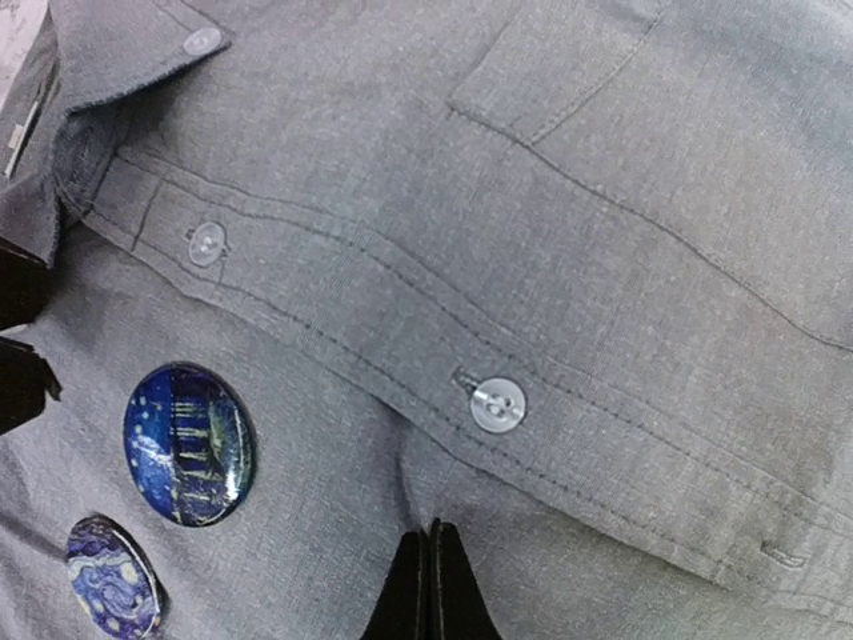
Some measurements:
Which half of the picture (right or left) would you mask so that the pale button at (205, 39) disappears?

Left.

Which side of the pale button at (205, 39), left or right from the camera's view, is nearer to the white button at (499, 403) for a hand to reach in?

Right.

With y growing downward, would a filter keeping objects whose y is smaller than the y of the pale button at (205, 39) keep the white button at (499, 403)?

No.

